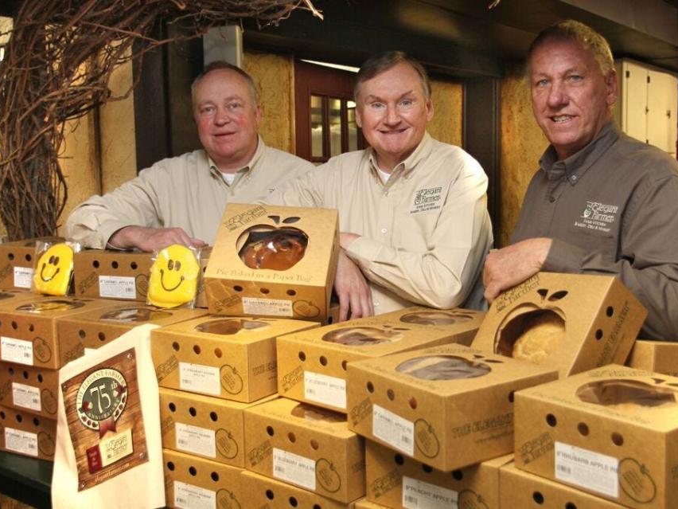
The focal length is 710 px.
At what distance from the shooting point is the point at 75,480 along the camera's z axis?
170 centimetres

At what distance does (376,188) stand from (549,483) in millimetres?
1345

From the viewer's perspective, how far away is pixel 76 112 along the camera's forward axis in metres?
2.75

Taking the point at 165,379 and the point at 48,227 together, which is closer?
the point at 165,379

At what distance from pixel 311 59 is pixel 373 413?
297cm

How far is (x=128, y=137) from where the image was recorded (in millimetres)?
3166

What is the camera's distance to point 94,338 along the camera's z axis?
1.78 m

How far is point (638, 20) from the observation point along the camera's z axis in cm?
487

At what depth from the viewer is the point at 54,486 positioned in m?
1.72

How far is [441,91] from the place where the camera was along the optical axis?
499 centimetres

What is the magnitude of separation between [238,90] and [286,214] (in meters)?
1.08

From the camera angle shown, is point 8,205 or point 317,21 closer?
point 8,205

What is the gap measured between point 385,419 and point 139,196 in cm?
180

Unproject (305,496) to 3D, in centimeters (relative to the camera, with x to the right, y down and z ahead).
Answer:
(-6, 46, 136)

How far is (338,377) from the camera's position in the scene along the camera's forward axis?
138 cm

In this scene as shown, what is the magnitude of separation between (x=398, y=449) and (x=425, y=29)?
344cm

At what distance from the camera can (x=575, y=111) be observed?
1794 millimetres

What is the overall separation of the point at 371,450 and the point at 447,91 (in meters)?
4.12

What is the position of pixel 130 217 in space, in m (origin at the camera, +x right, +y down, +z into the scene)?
(-0.77, -0.13, 2.62)

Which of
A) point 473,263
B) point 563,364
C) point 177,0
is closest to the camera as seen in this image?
point 563,364

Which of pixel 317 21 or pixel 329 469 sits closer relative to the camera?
pixel 329 469

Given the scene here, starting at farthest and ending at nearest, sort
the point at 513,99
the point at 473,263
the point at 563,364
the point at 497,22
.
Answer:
the point at 513,99
the point at 497,22
the point at 473,263
the point at 563,364

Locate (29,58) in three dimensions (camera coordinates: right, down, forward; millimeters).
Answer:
(-1144, -723, 2636)
